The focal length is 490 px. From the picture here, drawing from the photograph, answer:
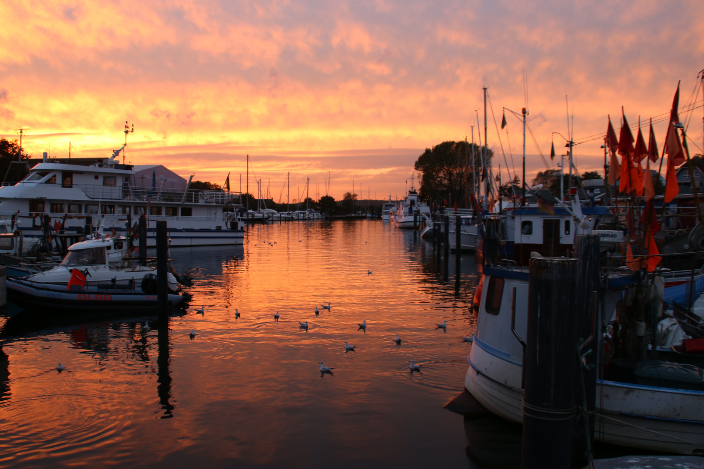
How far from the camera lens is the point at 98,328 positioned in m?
16.2

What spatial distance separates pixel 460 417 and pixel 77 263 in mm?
15913

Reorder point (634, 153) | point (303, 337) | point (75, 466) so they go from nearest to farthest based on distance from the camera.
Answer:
point (75, 466), point (634, 153), point (303, 337)

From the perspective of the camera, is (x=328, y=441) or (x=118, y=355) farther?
(x=118, y=355)

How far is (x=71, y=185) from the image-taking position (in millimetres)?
39844

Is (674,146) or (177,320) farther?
(177,320)

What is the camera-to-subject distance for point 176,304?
18578 millimetres

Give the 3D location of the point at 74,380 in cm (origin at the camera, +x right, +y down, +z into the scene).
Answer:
(-645, 341, 1133)

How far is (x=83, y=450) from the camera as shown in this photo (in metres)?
8.23

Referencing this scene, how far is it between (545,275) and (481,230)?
30.0 m

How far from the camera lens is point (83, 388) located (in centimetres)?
1089

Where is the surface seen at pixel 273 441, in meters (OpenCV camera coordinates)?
(-1.38, 3.66, 8.59)

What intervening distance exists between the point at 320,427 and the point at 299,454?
980mm

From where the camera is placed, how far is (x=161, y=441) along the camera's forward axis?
8.59 metres

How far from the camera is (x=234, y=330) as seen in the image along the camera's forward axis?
15883mm

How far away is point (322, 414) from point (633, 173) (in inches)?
381

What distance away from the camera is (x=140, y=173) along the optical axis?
46.6m

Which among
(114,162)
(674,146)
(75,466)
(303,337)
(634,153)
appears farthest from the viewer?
(114,162)

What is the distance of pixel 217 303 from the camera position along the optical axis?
2031 centimetres

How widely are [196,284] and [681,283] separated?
21.3m

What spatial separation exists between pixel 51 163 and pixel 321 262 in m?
23.5

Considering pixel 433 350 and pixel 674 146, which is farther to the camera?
pixel 433 350

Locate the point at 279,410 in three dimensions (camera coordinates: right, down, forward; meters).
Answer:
(-1.47, 3.55, 9.80)
